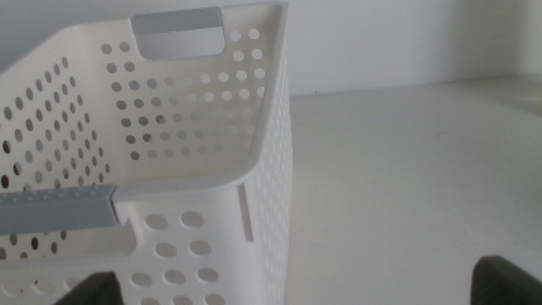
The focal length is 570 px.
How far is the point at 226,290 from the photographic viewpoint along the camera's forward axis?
0.818 feet

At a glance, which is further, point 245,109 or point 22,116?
point 245,109

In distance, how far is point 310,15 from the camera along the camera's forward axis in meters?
0.597

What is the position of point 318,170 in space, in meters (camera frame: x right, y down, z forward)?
(0.041, 0.016, 0.489)

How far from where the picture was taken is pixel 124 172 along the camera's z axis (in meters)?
0.520

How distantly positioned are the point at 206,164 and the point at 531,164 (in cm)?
27.1

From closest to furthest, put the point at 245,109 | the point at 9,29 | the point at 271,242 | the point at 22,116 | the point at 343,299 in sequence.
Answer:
the point at 271,242 < the point at 343,299 < the point at 22,116 < the point at 245,109 < the point at 9,29

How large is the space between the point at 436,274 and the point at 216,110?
22.6 centimetres

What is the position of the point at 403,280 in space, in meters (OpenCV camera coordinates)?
(0.083, 0.080, 0.353)

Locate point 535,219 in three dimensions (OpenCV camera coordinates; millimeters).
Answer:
(180, 46, 385)

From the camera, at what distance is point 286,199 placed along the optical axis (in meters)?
0.409

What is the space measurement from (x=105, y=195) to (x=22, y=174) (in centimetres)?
20.1

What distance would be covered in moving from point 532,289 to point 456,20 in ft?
1.754

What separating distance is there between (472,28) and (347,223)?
29.2 centimetres

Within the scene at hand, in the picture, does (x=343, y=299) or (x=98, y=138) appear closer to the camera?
(x=343, y=299)

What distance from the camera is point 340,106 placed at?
60.4 cm

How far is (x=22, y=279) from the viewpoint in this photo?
0.250 metres

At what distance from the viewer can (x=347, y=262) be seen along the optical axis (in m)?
0.377

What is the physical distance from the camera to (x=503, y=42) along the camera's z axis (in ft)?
1.943

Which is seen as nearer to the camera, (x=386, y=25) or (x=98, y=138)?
(x=98, y=138)

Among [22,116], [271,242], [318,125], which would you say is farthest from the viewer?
[318,125]

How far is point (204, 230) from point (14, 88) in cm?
22.9

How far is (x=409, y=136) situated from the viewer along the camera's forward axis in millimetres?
520
